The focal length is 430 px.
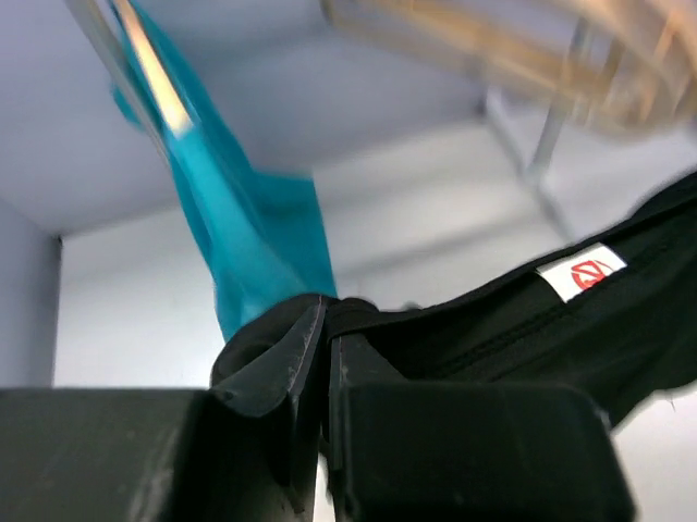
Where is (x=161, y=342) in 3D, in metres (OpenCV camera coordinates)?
(-0.278, 0.113, 0.646)

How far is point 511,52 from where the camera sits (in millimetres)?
425

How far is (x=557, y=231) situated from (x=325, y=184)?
38.8cm

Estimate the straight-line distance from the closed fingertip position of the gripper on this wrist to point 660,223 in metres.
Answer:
0.15

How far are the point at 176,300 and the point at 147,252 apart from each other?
119mm

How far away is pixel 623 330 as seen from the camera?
7.20 inches

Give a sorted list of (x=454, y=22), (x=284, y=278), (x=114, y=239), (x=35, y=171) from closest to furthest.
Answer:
(x=284, y=278), (x=454, y=22), (x=35, y=171), (x=114, y=239)

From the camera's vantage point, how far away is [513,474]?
0.100ft

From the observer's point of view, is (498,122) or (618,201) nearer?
(618,201)

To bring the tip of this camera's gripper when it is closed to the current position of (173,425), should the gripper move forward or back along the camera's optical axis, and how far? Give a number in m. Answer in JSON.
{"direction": "back", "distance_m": 0.113}

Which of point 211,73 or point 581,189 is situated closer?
point 211,73

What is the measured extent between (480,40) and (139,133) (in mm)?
514

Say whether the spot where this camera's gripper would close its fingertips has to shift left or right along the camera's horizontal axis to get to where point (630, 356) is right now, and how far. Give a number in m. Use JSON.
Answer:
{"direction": "right", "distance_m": 0.134}

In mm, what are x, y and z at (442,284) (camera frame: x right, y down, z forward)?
(147, 25, 637)

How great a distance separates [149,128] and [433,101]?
0.52m

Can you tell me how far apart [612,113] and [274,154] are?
52.9cm

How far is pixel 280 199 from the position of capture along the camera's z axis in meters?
0.71

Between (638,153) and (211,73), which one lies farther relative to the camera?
(638,153)

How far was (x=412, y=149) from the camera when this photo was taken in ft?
2.53

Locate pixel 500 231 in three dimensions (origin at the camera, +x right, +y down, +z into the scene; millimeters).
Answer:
(246, -58, 668)

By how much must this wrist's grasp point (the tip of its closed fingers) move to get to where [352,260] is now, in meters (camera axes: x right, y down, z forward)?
(0.018, -0.029, 0.525)

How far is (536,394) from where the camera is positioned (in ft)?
0.11

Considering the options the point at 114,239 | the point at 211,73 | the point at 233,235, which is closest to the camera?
the point at 233,235

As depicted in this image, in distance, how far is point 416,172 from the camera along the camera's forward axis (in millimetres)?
744

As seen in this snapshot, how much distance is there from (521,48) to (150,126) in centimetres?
37.8

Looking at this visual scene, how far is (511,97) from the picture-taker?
0.81 metres

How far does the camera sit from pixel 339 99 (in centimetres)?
70.3
